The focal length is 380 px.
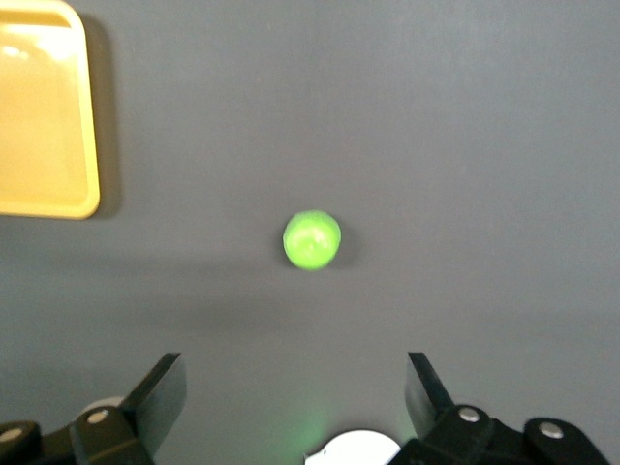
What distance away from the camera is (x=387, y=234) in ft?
1.713

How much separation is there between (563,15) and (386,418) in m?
0.606

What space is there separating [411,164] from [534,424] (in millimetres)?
430

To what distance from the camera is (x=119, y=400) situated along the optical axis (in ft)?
1.988

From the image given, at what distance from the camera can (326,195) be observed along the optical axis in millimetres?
512

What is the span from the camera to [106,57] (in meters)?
0.479

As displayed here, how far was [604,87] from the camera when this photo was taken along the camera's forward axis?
464 mm

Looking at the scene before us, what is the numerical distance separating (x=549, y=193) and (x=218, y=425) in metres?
0.612

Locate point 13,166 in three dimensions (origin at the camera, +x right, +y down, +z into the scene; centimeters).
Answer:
(-41.8, -9.5, 51.8)

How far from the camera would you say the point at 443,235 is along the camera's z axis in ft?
1.704

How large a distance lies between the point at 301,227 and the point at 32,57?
1.357ft

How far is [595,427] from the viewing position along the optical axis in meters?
0.585

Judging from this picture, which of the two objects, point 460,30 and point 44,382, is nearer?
point 460,30

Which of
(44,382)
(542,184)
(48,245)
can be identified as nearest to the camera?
(542,184)

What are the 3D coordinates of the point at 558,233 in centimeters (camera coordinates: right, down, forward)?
(33.9, 0.0, 51.2)

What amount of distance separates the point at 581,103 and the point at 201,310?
0.587 m

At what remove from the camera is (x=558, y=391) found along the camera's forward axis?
1.878 feet

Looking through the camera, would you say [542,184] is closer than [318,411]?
Yes

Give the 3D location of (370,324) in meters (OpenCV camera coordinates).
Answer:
(0.086, 0.134, 0.557)

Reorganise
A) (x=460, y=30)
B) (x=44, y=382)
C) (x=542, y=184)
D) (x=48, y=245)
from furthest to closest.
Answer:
(x=44, y=382), (x=48, y=245), (x=542, y=184), (x=460, y=30)

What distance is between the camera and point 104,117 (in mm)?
498

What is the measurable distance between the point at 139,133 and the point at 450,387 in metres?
0.588

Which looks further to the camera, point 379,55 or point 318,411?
point 318,411
